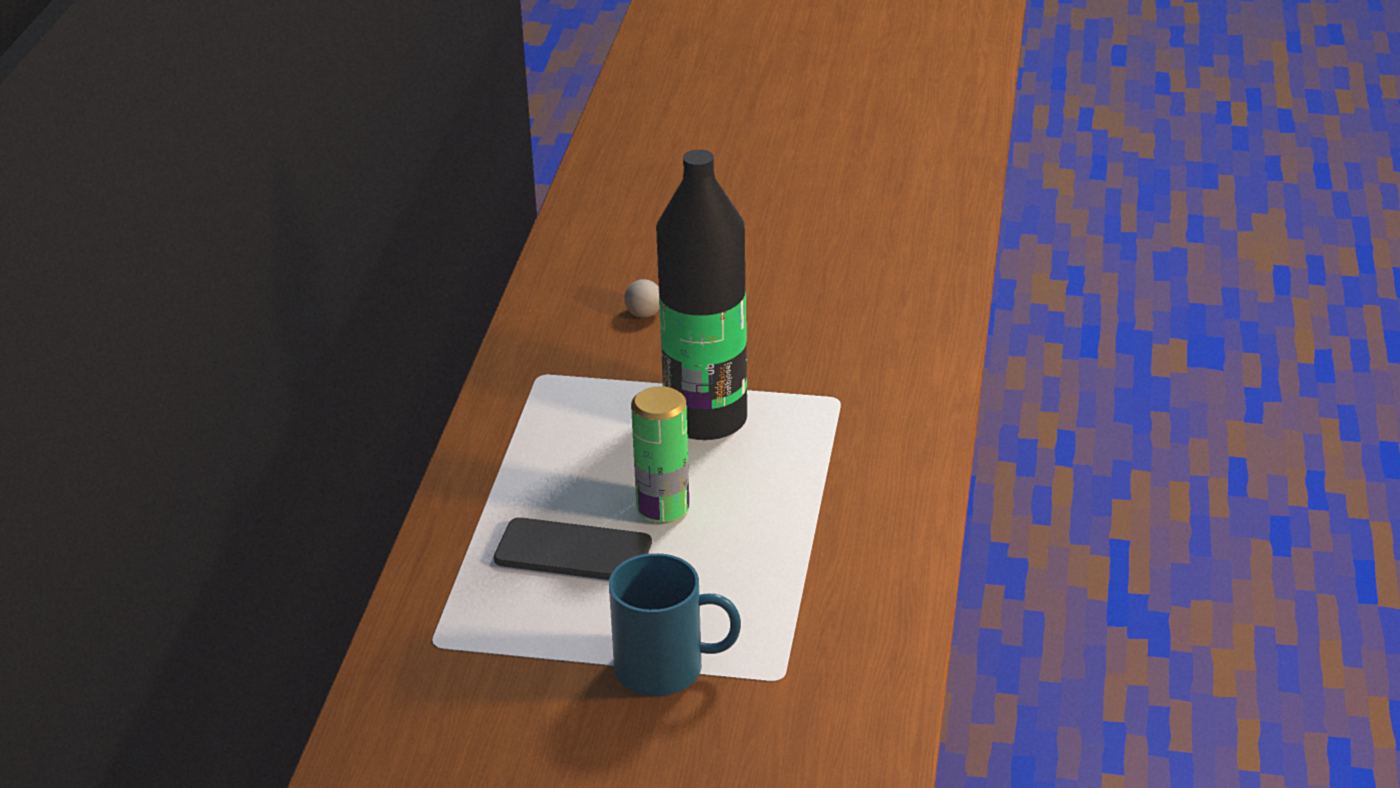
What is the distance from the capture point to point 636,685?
2.024 m

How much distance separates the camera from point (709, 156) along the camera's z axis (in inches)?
86.22

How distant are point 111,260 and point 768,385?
0.722m

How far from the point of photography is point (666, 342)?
2.289 m

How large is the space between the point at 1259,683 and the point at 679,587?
4.475 ft

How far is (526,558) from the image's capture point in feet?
7.132

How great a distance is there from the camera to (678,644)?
199.7cm

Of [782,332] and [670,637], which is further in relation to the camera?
[782,332]

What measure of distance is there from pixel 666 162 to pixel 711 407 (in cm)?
58.5

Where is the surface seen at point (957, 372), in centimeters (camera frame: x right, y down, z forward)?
(27.7, -2.3, 242.5)

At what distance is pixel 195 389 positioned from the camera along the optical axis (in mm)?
2263

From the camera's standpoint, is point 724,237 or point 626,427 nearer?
point 724,237

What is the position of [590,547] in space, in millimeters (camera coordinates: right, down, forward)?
(-106, 149, 2185)

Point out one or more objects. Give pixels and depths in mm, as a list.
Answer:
- phone (568, 547): 2186 mm
- ball (642, 298): 2498 mm

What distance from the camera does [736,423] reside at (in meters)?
2.340

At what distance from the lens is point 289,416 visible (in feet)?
8.375

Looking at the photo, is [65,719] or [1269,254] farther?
[1269,254]

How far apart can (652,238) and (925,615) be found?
0.731 metres
